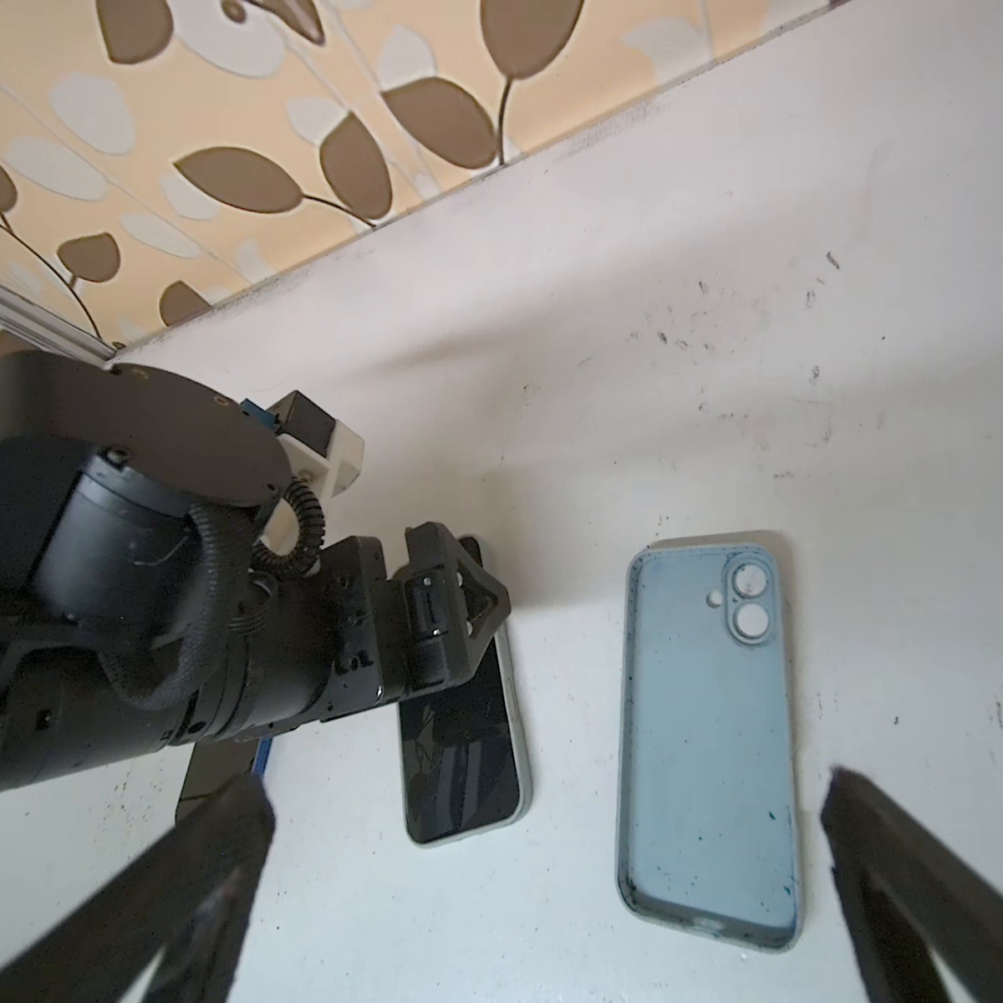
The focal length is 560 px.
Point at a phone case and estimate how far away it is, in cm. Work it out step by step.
Position in the image: (705, 729)
Edge pixels: (621, 753), (791, 745)
Size in pixels = √((791 − 621)² + (753 − 745)²) = 170 px
Real size ≈ 7.5 cm
Distance from the camera = focal length × real size ÷ size in pixels = 560 × 7.5 ÷ 170 = 24.7 cm
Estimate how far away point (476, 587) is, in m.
0.279
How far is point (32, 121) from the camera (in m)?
0.495
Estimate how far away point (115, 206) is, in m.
0.569
